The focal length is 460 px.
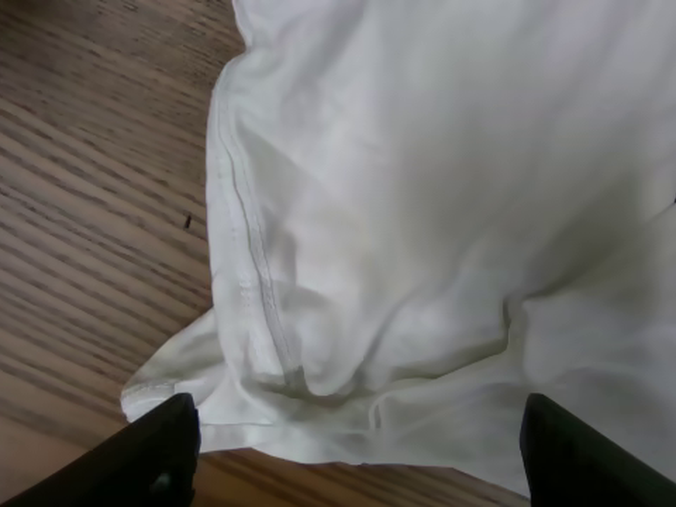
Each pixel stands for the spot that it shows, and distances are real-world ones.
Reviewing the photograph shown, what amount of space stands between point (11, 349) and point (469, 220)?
0.174 meters

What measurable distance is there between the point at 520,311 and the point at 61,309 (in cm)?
16.2

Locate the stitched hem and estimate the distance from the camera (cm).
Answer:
(244, 254), 15.1 cm

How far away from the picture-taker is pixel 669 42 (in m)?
0.128

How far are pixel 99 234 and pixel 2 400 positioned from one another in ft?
0.287

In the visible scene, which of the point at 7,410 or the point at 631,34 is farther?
the point at 7,410

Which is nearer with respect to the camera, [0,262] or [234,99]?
[234,99]

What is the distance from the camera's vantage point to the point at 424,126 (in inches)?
5.51

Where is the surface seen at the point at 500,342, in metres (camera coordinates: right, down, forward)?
(0.057, 0.031, 0.158)

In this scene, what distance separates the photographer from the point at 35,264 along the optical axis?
0.531 ft

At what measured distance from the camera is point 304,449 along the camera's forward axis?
0.177m

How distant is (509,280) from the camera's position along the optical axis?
156 mm

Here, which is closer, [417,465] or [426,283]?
[426,283]

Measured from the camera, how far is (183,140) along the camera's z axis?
5.66 inches

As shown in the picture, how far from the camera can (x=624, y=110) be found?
136mm

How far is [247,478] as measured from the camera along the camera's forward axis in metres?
0.199

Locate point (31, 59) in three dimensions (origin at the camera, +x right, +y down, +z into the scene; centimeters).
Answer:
(-8.8, -5.6, 13.7)

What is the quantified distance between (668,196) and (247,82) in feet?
0.461
